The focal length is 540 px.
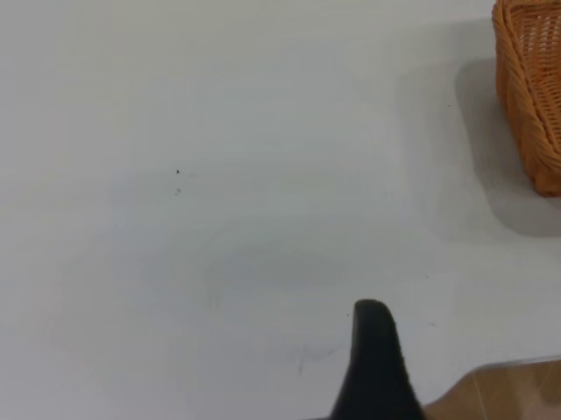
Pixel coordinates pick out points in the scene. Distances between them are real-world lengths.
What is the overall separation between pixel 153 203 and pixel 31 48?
235 mm

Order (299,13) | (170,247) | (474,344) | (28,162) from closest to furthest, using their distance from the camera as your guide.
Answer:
(474,344), (170,247), (28,162), (299,13)

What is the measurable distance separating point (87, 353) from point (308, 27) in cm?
39.2

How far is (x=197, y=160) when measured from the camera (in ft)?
1.637

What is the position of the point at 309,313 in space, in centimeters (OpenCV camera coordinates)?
(1.9, 7.8, 42.9)

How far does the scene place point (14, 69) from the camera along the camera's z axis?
549 millimetres

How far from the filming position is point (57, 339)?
0.420 m

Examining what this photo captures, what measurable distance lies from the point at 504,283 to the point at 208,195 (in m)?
0.262

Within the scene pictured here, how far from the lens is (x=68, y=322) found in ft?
1.399

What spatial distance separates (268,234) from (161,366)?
13.7cm

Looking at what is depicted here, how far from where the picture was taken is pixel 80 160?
0.498 metres

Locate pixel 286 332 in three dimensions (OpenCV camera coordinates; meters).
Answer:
(0.000, 0.091, 0.422)

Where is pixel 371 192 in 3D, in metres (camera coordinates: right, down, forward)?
(0.076, -0.021, 0.483)

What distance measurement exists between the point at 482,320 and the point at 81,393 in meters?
0.312

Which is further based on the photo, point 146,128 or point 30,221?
point 146,128

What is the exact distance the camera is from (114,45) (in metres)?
0.564

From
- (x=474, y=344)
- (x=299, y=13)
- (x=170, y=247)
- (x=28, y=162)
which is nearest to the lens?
(x=474, y=344)

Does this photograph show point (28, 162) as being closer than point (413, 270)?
No

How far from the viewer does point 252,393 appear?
0.401 m

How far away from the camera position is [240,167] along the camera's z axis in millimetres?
495

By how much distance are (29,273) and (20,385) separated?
0.091m

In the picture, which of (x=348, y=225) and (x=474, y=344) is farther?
(x=348, y=225)

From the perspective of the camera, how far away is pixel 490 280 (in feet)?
1.457
